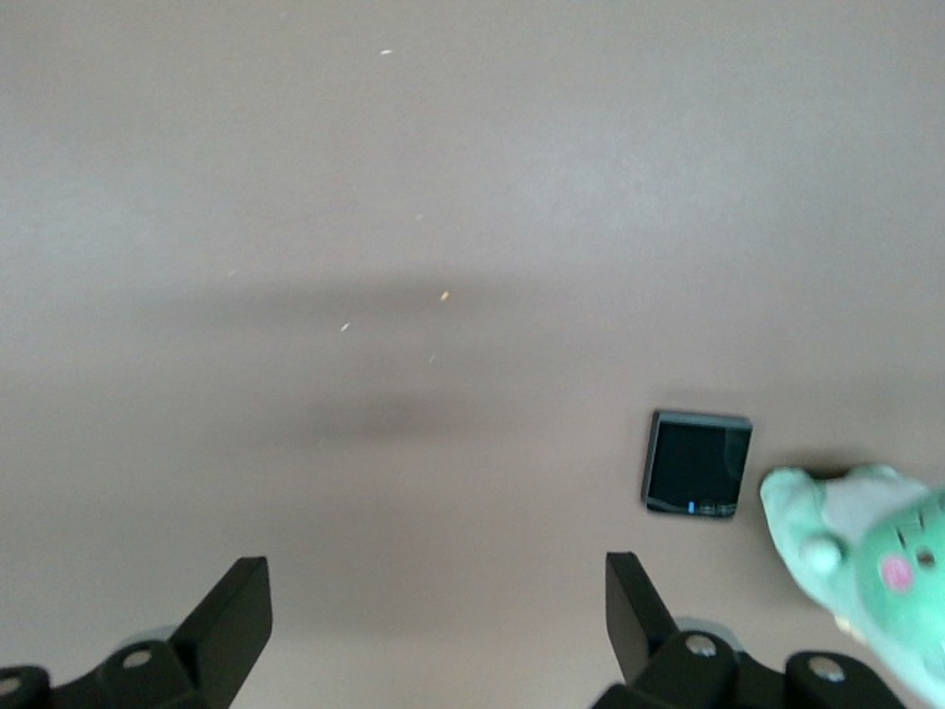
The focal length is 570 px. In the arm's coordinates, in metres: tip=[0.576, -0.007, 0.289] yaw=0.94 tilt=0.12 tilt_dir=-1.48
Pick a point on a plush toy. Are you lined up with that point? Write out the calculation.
Plush toy: pixel (866, 570)
Going straight down, the gripper lands at: (490, 362)
Error right in the picture ≈ 0.224 m
Error up in the picture ≈ -0.096 m
Picture right, in the arm's axes = (cos(yaw), sin(yaw)) = (cos(0.94), sin(0.94)) = (0.590, 0.808)
Picture up, in the arm's axes = (-sin(yaw), cos(yaw)) = (-0.808, 0.590)
Move = error right · picture right + error up · picture up = 0.224 · (0.590, 0.808) + (-0.096) · (-0.808, 0.590) = (0.210, 0.124) m
Goal = tip + move = (0.576, -0.007) + (0.210, 0.124) = (0.786, 0.117) m
Distance to move = √(0.210² + 0.124²) = 0.244 m
Lined up (within 0.02 m)? 0.244 ≥ 0.02, so no
